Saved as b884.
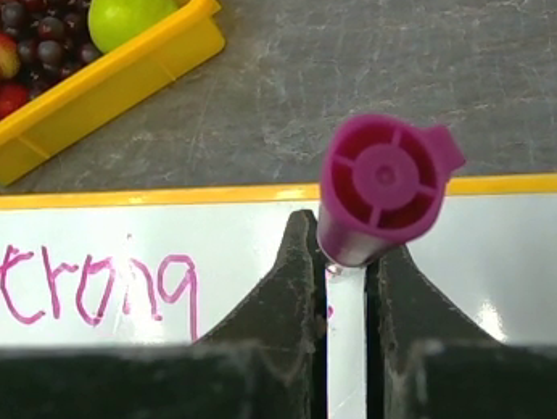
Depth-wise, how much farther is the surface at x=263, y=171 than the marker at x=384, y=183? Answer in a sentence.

Relative to the marker at x=384, y=183, the surface at x=263, y=171 is further back by 385mm.

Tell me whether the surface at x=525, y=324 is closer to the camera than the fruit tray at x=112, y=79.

Yes

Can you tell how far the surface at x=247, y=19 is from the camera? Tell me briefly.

The surface at x=247, y=19 appears at a camera distance of 532mm.

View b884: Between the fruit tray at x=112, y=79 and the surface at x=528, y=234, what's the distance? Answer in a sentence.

The distance of the fruit tray at x=112, y=79 from the surface at x=528, y=234 is about 385mm.

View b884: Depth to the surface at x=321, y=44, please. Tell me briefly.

The scene depth at the surface at x=321, y=44 is 486mm.

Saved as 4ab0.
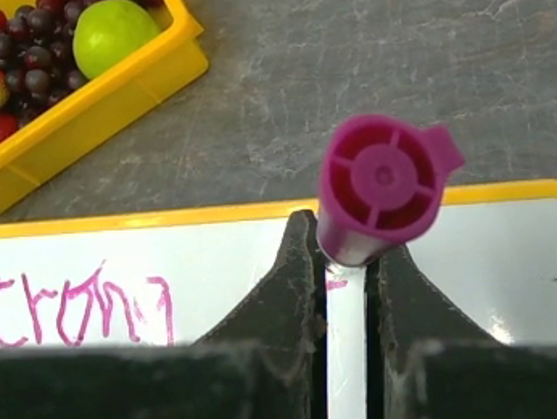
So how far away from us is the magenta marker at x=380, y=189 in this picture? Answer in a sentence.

As far as I can tell, the magenta marker at x=380, y=189 is 76mm from the camera.

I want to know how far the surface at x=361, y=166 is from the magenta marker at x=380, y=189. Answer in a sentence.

The 3D distance between the surface at x=361, y=166 and the magenta marker at x=380, y=189 comes to 4mm.

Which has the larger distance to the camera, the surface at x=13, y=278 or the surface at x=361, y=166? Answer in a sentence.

Comparing the surface at x=13, y=278 with the surface at x=361, y=166, the object at greater depth is the surface at x=13, y=278.

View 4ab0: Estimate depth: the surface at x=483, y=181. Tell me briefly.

The surface at x=483, y=181 sits 388mm from the camera.

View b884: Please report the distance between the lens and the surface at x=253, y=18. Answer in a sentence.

As far as I can tell, the surface at x=253, y=18 is 529mm from the camera.

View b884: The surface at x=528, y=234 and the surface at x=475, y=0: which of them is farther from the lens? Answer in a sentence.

Between the surface at x=528, y=234 and the surface at x=475, y=0, the more distant from the lens is the surface at x=475, y=0.

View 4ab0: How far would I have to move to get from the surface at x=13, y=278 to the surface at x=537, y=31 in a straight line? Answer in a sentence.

The actual distance between the surface at x=13, y=278 and the surface at x=537, y=31 is close to 353mm.

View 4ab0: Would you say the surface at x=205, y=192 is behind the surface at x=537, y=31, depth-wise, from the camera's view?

Yes

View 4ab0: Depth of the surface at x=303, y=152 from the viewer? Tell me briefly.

From the lens, the surface at x=303, y=152 is about 460mm away.

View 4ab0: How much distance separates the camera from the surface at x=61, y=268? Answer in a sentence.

The range from the camera to the surface at x=61, y=268 is 271mm.

